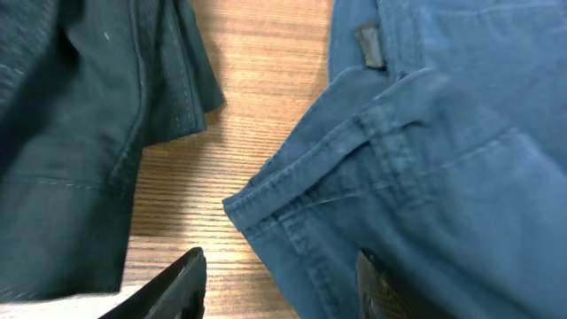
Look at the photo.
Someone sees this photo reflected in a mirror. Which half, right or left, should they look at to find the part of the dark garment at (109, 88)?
right
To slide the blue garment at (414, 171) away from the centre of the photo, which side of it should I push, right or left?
left
